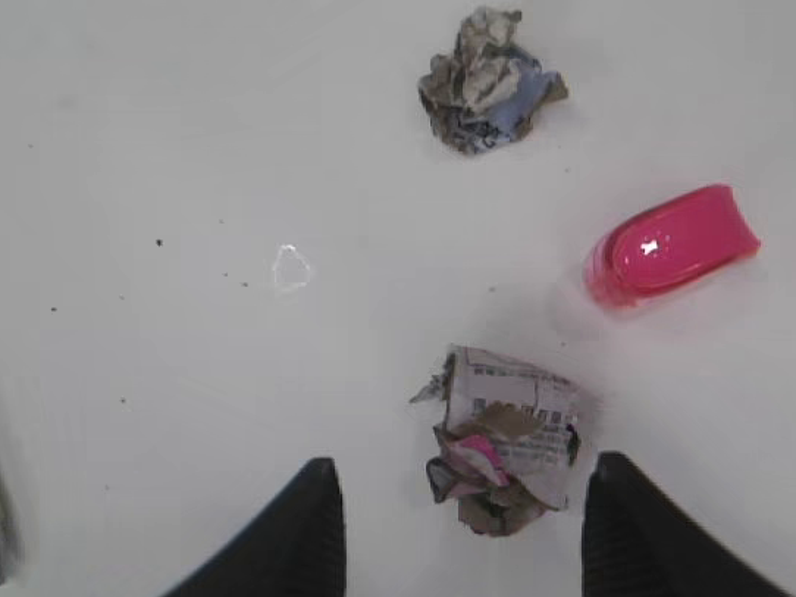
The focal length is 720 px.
**Question:** Can you confirm the jaws are lined up with the paper at 483,91 to within 3 cm? Yes or no?
**Answer:** no

